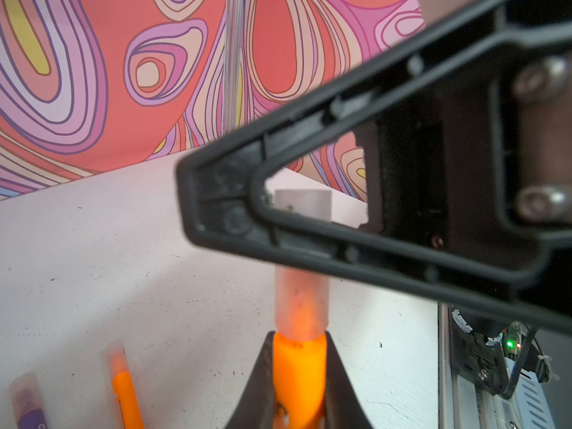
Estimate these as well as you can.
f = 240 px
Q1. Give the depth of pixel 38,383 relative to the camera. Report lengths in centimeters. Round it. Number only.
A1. 24

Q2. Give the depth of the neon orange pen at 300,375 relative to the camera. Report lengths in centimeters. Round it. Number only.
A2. 6

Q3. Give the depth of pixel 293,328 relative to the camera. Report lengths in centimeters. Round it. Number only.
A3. 7

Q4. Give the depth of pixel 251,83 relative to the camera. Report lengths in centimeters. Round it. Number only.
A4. 78

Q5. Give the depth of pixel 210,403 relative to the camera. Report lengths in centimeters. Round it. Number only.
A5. 25

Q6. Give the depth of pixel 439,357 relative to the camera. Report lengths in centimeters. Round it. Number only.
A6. 32

